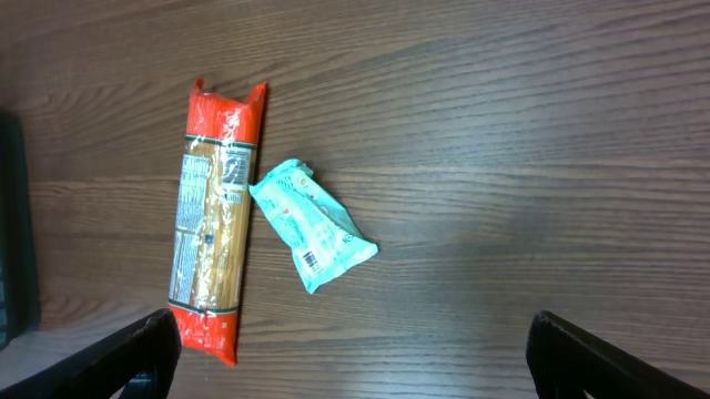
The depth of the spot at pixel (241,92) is 0.409 metres.
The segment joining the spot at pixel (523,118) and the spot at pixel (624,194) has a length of 0.104 metres.
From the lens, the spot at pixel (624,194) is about 0.300 metres away.
